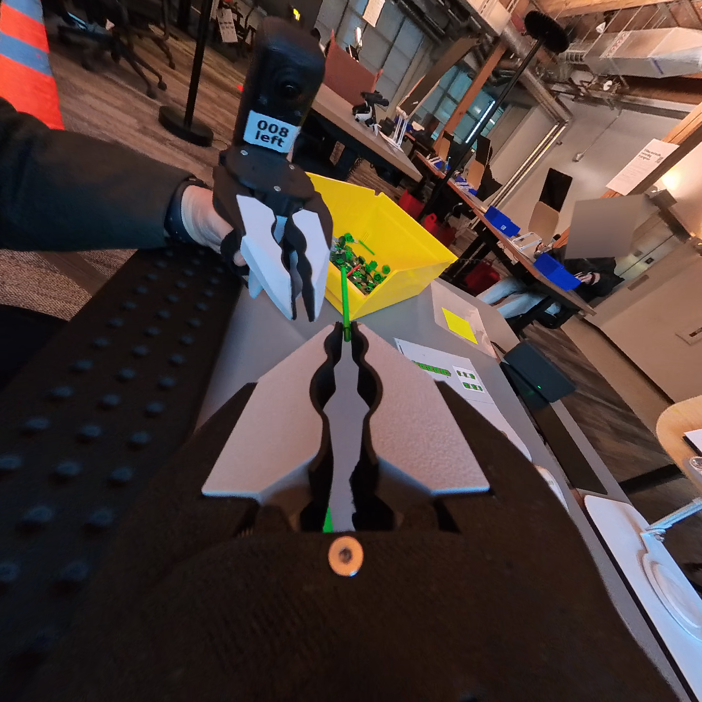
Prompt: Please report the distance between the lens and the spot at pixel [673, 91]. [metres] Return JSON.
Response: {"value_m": 4.02}

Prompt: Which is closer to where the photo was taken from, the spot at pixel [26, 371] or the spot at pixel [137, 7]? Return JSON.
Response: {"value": "spot at pixel [26, 371]"}

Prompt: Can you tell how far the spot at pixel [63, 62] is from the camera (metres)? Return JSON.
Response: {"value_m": 2.01}

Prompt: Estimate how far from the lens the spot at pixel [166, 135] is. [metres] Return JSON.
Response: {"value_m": 2.10}

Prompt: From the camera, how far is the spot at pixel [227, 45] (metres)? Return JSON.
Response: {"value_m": 4.88}

